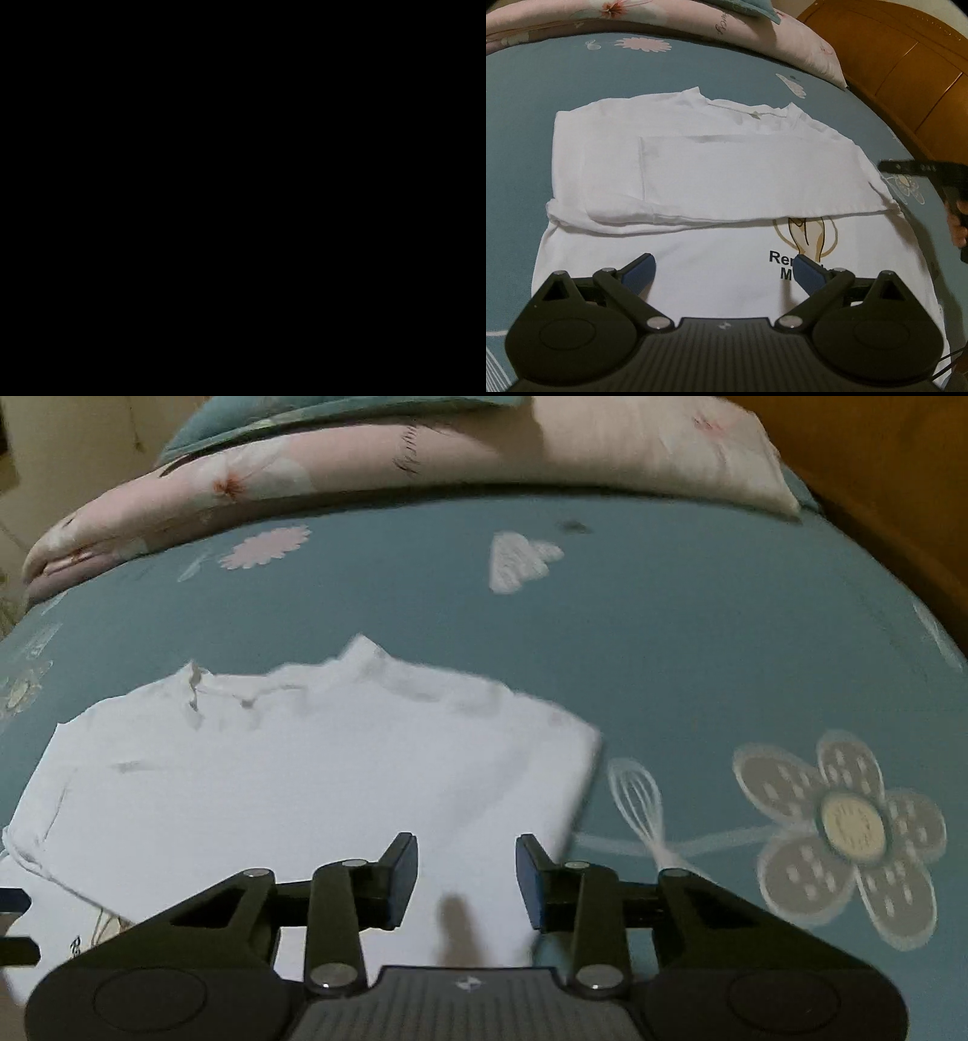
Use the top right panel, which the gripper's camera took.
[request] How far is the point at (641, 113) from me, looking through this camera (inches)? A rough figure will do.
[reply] 9 inches, roughly.
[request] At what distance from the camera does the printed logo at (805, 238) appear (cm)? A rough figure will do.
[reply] The camera is 20 centimeters from the printed logo at (805, 238).
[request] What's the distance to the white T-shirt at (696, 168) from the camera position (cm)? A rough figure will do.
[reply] Depth: 20 centimeters.
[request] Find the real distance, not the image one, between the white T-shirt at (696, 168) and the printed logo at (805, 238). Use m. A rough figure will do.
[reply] roughly 0.12 meters
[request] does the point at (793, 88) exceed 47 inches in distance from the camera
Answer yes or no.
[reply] no
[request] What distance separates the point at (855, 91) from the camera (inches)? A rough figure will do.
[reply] 32 inches.
